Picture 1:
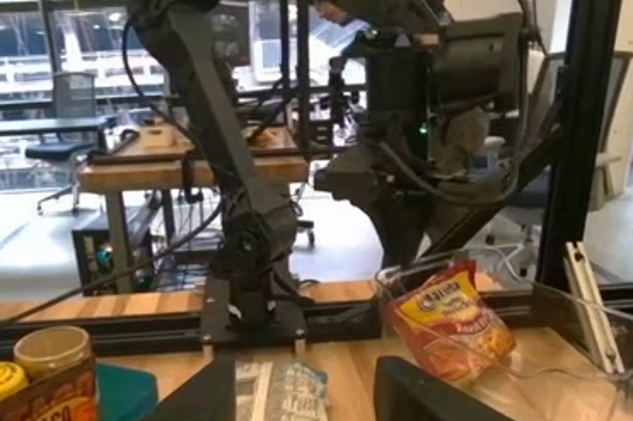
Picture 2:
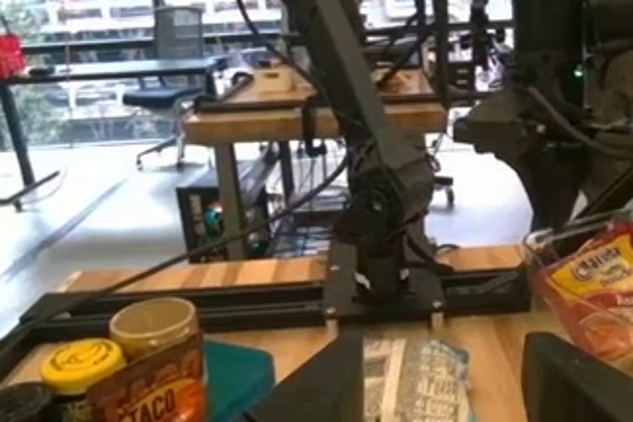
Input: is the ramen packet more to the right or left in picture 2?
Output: right
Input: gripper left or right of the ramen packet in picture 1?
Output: left
